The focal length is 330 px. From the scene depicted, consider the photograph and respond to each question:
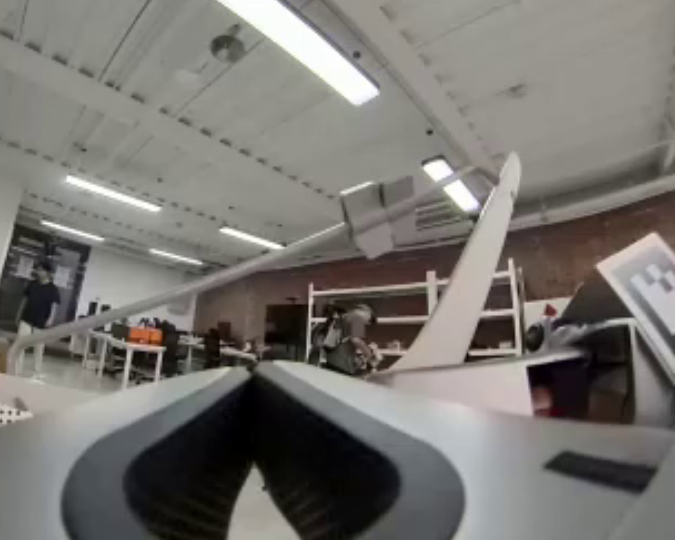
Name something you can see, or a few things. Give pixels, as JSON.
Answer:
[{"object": "hanger", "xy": [465, 287]}]

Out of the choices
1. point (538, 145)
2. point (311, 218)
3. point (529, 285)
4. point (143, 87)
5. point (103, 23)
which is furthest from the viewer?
point (311, 218)

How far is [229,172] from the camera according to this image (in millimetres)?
3175

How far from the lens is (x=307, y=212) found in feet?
14.555

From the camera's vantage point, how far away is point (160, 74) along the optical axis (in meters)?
1.941

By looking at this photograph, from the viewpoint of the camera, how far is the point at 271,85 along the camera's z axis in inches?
85.88

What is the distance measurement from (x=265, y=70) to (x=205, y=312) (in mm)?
3545

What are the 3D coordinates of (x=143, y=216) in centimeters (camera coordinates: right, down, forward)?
(-253.7, -65.4, 387.1)

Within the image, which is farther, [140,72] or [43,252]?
[43,252]

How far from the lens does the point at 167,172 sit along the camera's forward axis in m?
3.313

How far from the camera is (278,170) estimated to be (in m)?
3.499

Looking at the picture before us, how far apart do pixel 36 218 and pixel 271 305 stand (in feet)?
11.241

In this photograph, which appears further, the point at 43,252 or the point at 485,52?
the point at 43,252

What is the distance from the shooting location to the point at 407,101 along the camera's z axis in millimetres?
2445

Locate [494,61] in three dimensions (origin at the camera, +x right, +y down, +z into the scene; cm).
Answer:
(114.2, -133.4, 202.3)

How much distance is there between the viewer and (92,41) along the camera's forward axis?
4.938 ft

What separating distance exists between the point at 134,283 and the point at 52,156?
6.382ft

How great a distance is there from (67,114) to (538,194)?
535.4 centimetres
